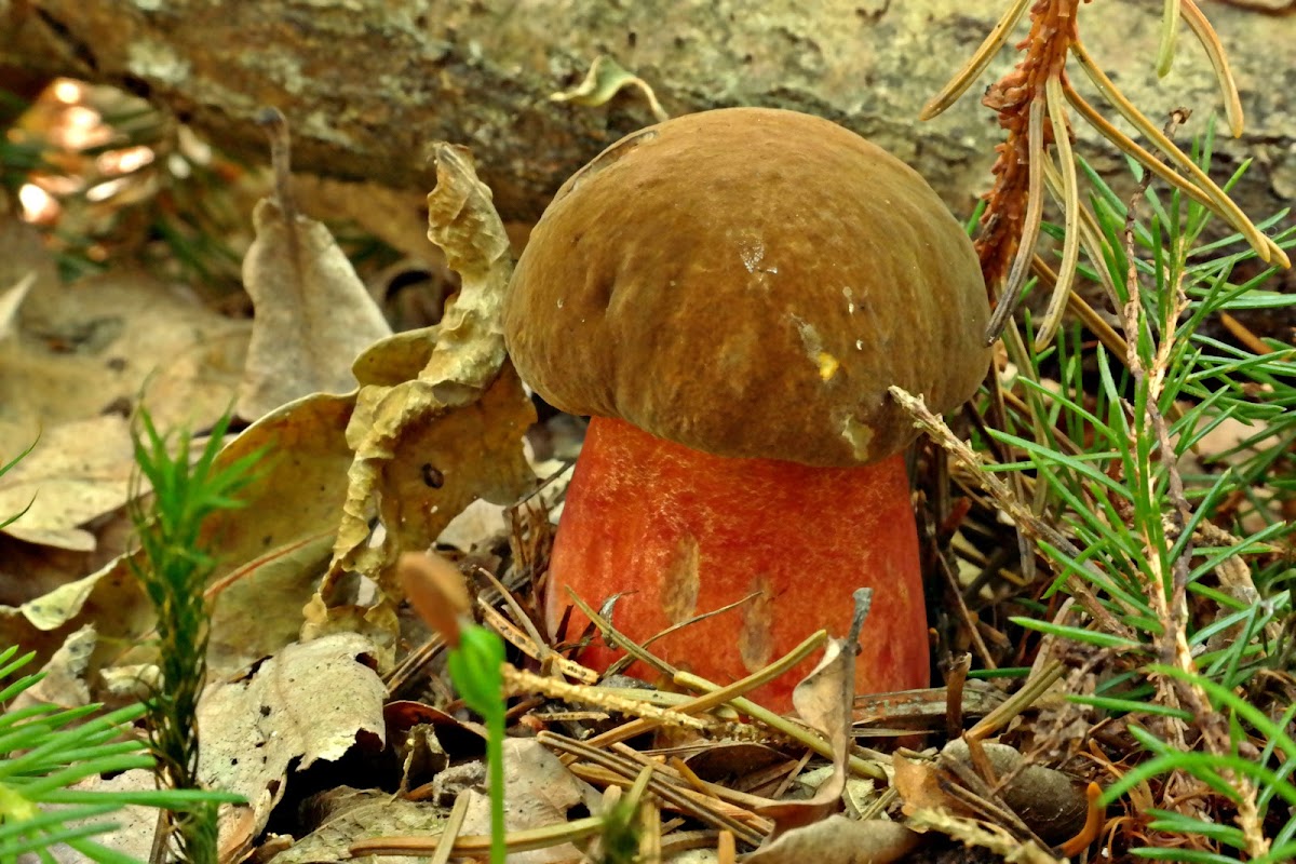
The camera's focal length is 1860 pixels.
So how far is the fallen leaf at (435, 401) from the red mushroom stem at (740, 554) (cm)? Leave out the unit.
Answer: 6.2
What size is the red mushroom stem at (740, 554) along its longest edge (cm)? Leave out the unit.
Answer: 5.7
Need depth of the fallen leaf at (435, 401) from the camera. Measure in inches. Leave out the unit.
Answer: 12.3
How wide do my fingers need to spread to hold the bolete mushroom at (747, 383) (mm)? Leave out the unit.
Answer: 65
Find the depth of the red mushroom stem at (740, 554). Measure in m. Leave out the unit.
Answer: 0.285
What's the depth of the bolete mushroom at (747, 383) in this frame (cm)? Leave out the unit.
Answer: 26.0
